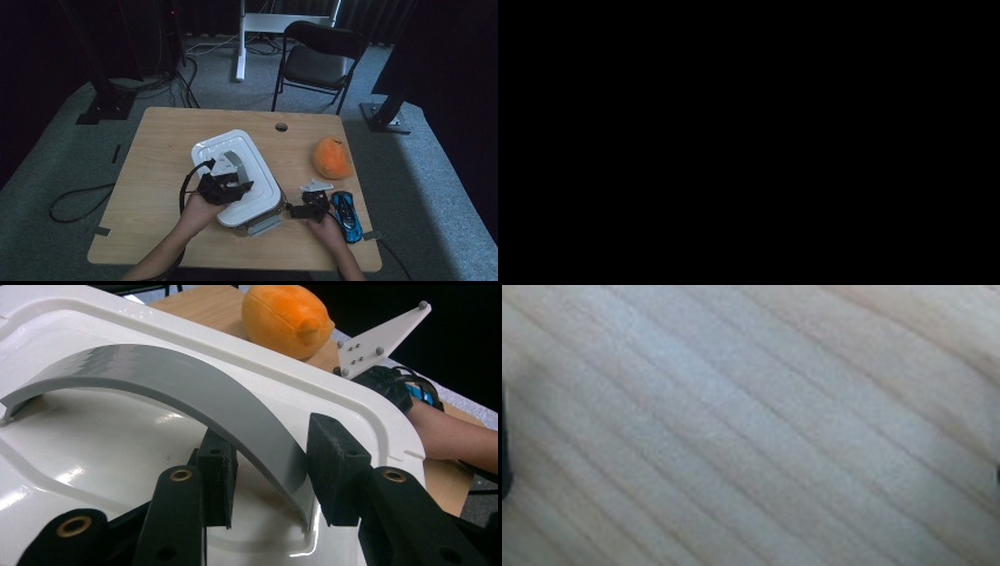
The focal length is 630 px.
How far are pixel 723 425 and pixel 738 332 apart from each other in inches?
0.71

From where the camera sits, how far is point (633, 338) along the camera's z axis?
0.11m

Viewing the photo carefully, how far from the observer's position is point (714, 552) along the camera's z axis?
0.323 feet

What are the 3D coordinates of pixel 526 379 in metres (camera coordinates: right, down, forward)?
(-0.039, -0.008, 0.106)

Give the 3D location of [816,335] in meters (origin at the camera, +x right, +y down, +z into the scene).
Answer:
(0.011, -0.016, 0.114)

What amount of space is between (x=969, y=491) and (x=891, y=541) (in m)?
0.02

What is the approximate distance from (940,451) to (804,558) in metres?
0.03

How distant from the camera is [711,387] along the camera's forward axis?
0.11 metres

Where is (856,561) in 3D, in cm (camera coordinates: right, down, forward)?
(1.6, 2.0, 10.0)

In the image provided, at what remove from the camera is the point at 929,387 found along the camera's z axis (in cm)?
11.1

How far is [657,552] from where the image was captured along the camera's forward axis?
98 mm

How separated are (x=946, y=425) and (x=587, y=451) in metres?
0.06

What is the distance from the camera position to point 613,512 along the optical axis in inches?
3.90

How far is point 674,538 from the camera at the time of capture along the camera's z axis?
99 millimetres

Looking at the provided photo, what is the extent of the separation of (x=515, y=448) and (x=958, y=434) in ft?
0.24

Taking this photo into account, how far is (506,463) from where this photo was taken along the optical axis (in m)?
0.10

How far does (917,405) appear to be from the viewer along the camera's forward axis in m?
0.11

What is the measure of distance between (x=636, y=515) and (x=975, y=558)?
0.05m
